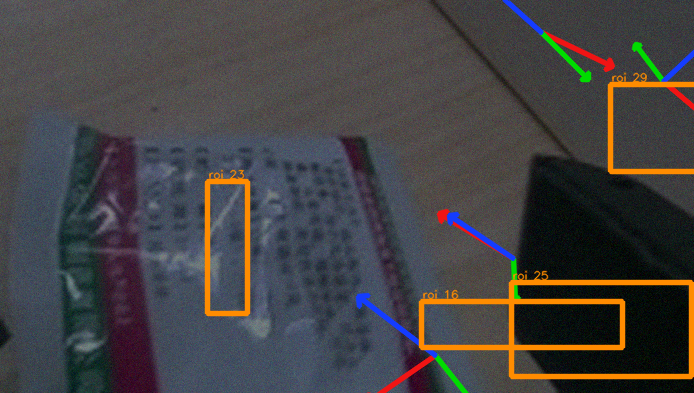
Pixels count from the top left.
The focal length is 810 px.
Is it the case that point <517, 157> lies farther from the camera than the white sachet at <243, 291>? Yes.
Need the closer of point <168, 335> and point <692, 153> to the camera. Point <168, 335>.
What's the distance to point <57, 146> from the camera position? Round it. 15 centimetres.
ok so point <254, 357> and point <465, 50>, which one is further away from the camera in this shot Point <465, 50>.
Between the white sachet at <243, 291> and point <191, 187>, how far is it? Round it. 2 centimetres.
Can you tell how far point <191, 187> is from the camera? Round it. 15 centimetres.
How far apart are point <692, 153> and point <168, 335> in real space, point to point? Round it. 11 centimetres.
